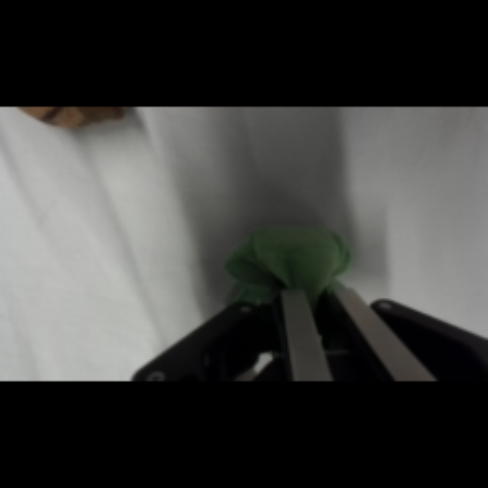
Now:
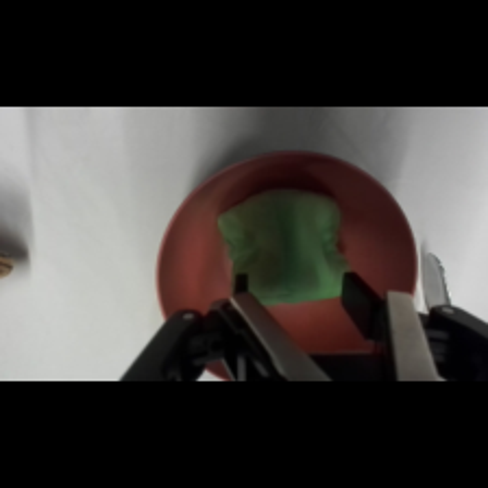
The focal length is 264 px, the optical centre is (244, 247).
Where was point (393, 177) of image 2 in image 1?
out of view
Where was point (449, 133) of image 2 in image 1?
out of view
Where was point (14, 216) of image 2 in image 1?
out of view
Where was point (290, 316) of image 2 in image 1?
out of view
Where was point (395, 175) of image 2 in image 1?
out of view
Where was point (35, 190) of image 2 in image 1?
out of view
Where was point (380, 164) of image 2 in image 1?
out of view
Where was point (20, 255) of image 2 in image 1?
out of view
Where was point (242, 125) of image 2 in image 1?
out of view
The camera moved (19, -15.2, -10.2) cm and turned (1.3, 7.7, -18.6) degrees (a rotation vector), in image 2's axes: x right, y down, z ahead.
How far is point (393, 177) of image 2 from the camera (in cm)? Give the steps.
Match in image 1: out of view, so can't triangulate
Depth by eye ≈ 21.9 cm
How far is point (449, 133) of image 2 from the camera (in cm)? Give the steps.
Match in image 1: out of view, so can't triangulate
Depth by eye ≈ 21.1 cm
